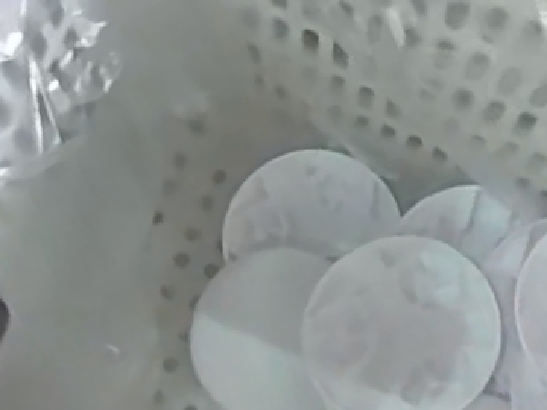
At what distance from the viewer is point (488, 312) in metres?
0.533

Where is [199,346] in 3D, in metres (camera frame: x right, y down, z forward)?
(-0.044, 0.085, 0.596)

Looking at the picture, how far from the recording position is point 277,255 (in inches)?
23.63

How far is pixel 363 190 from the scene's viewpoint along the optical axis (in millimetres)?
600

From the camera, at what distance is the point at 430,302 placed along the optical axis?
54.6 cm

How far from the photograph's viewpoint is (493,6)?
0.387 metres

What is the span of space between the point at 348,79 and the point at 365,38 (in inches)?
2.08

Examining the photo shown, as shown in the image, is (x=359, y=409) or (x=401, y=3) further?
(x=359, y=409)

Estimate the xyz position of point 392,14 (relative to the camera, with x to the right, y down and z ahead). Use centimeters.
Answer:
(5.2, -8.4, 42.9)

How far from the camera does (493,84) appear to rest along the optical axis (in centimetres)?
45.1

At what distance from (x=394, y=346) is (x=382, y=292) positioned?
31mm

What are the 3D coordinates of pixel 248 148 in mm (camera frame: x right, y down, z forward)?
(-16, -37, 647)

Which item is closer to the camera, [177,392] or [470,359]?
[470,359]

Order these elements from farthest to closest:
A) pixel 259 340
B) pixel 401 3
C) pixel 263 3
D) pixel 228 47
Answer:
pixel 259 340 > pixel 228 47 > pixel 263 3 > pixel 401 3

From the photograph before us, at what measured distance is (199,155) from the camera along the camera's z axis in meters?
0.636

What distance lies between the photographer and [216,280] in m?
0.599

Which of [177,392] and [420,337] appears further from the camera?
[177,392]

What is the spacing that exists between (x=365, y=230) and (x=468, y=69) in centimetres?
17.8

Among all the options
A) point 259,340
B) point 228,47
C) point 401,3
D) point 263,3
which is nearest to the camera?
point 401,3

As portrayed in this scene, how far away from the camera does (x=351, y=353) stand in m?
0.547

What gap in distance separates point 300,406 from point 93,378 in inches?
5.98

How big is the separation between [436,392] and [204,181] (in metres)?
0.212

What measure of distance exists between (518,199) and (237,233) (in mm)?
169
